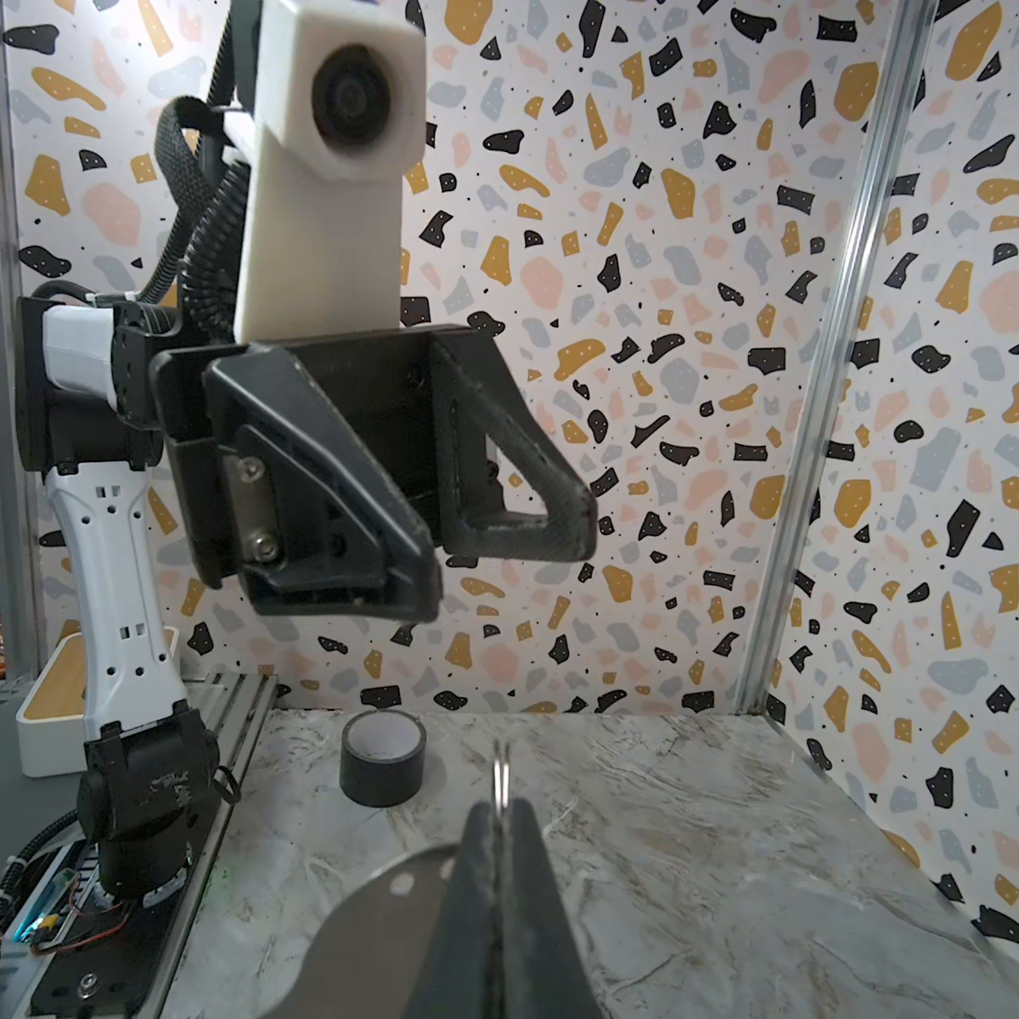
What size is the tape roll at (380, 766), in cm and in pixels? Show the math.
Actual size: about 8.5 cm
Opposite edges: (341, 756), (423, 760)
Size in pixels = sqrt((423 - 341)^2 + (760 - 756)^2) = 82 px
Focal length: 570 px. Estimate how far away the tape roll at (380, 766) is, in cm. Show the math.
Depth = focal length * actual size / size in pixels = 570 * 8.5 / 82 = 59.1 cm
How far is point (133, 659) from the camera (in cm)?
43.5
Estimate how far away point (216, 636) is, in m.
0.785
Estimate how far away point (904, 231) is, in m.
0.729
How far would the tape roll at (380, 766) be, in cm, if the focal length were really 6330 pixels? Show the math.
Depth = focal length * actual size / size in pixels = 6330 * 8.5 / 82 = 656.2 cm
